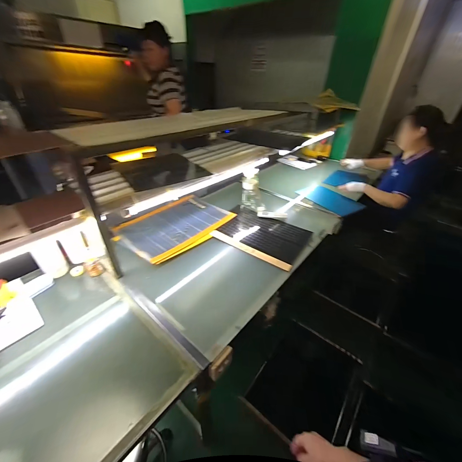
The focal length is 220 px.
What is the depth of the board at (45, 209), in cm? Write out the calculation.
Edge pixels: (21, 218), (80, 198)
Actual span ≈ 23.3 cm
Span in the image = √((80 − 21)² + (218 − 198)²) = 62 px
Depth = focal length × actual span ÷ span in the image = 220 × 23.3 ÷ 62 = 82.7 cm
